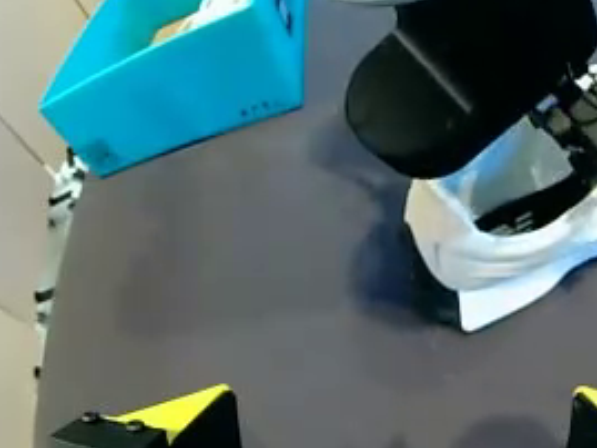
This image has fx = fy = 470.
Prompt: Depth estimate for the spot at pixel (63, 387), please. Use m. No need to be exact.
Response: It's roughly 0.44 metres from the lens.

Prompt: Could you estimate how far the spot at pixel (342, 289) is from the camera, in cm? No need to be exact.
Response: About 37 centimetres.

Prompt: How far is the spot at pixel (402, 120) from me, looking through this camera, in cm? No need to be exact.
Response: The spot at pixel (402, 120) sits about 19 centimetres away.

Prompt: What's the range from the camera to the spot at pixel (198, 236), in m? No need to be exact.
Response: Maybe 0.47 metres.

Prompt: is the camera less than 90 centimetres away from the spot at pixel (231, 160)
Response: Yes.

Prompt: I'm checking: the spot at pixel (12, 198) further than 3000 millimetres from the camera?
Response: No.

